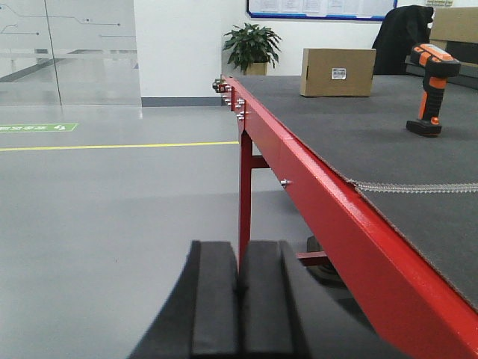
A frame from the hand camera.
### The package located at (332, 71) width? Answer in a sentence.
The physical width of the package located at (332, 71) comes out to 14.4 cm.

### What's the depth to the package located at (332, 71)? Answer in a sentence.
Measured from the camera, the package located at (332, 71) is 118.6 cm away.

